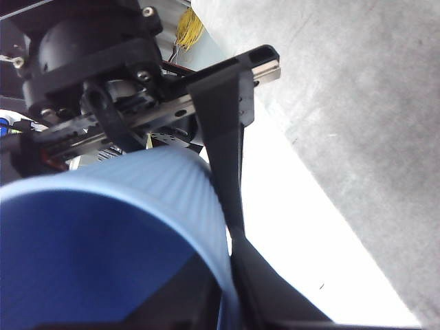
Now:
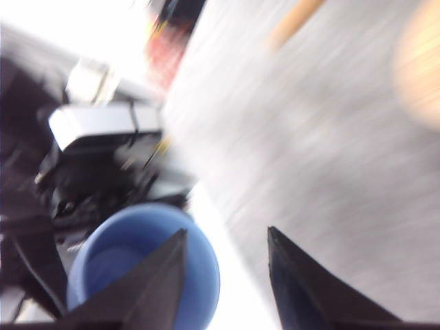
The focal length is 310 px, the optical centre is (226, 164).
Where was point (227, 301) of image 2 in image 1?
[293, 219]
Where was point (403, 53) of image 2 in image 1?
out of view
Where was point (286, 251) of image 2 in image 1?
on the gripper
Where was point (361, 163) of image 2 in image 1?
out of view
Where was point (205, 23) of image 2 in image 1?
out of view
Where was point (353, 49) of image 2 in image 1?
out of view
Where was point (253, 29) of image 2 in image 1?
out of view
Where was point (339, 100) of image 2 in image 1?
out of view
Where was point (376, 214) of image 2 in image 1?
out of view
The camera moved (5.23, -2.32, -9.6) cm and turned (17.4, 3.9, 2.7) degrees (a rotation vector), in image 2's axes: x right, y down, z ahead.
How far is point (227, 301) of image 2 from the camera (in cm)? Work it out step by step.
In image 1: (293, 219)
Lens distortion: small
Without the rotation = (293, 219) rotated by (-17.4, -3.9, -2.7) degrees = (282, 320)
Shift in x = 282 − 227 = 55 px
Pixels from centre = 282 − 226 = 56 px
Depth = (focal length × move right − pixels from centre × move ahead) ÷ shift = (310 × 5.23 − 56 × (-9.6)) ÷ 55 = (1621.3 − (-537.6)) ÷ 55 = 2158.9 ÷ 55 = 39.3 cm
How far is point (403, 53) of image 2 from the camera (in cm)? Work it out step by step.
In image 1: out of view, so can't triangulate
Estimated depth ≈ 27.6 cm
